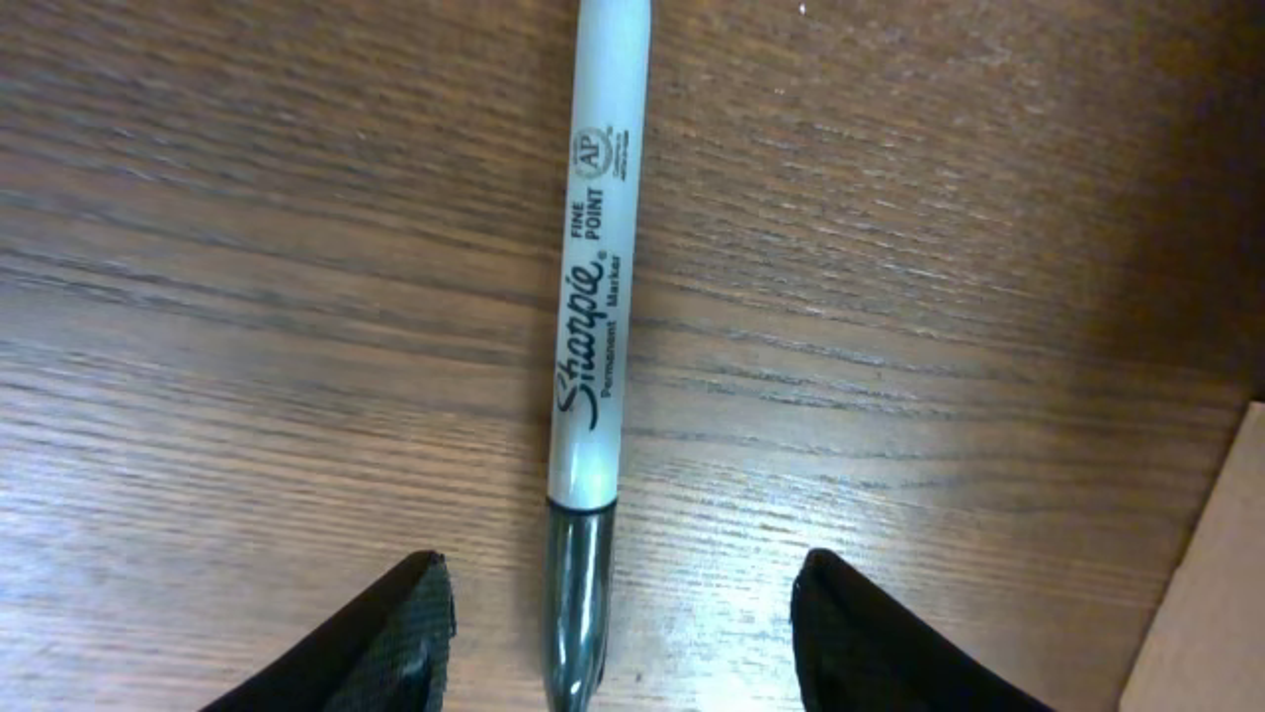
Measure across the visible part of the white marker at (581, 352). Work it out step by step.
Actual span ≈ 1.1 cm
Opposite edges: (556, 351), (625, 356)
Span in the image = √((625 − 556)² + (356 − 351)²) = 69 px
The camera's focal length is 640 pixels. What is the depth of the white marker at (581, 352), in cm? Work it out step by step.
Distance from the camera = focal length × actual span ÷ span in the image = 640 × 1.1 ÷ 69 = 10.2 cm
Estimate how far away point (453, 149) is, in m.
0.102
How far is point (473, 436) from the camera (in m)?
0.116
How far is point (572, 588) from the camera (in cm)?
11.5
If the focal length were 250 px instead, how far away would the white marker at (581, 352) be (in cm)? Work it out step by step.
Distance from the camera = focal length × actual span ÷ span in the image = 250 × 1.1 ÷ 69 = 4.0 cm
